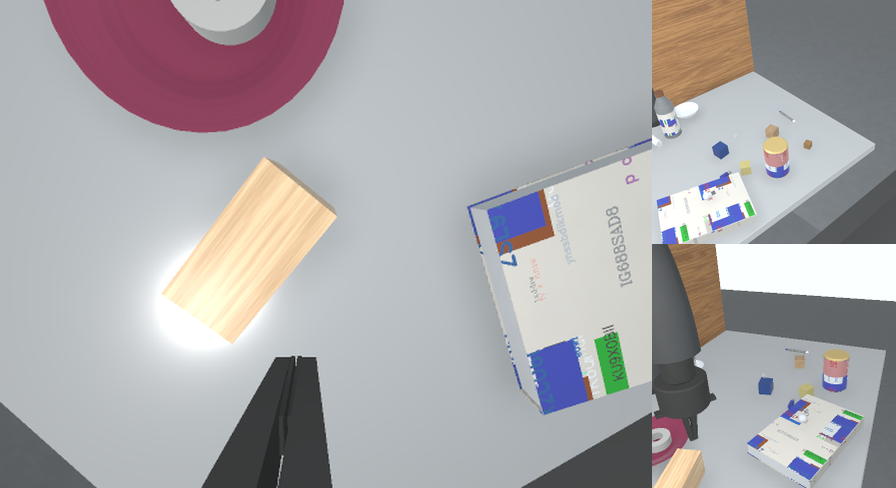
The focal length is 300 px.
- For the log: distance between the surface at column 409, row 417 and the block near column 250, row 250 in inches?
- Looks like 8.2 inches.
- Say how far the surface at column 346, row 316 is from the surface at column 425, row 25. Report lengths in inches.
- Around 8.5 inches, point to point.
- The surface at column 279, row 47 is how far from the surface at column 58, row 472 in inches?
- Just about 81.7 inches.
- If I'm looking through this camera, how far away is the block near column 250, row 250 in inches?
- The camera is 6.8 inches from the block near column 250, row 250.
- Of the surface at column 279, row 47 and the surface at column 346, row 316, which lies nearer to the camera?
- Looks like the surface at column 279, row 47.
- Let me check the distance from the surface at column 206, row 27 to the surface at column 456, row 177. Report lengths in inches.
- Somewhere around 7.5 inches.
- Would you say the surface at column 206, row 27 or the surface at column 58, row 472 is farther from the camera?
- Probably the surface at column 58, row 472.
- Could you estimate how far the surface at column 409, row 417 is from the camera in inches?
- Maybe 10.4 inches.
